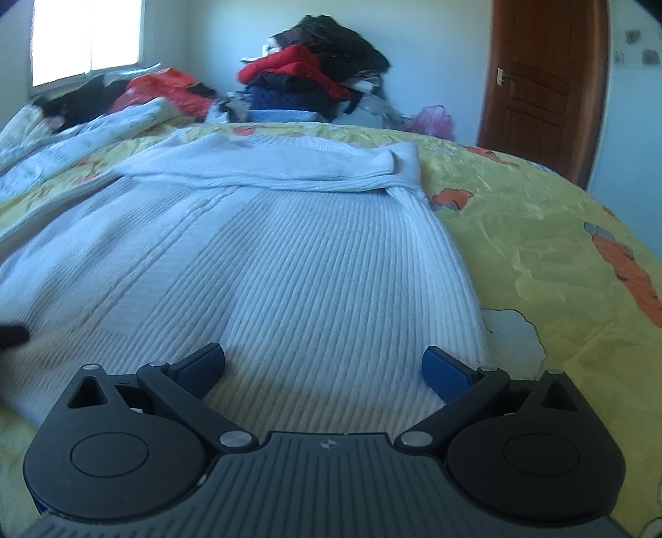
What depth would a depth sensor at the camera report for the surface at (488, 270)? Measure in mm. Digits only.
222

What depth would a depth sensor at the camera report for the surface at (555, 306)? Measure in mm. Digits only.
185

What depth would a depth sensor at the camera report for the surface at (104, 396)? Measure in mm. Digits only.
62

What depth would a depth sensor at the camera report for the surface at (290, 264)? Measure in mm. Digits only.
205

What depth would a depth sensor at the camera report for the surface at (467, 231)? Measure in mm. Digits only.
273

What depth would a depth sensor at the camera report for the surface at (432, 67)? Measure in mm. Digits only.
1786

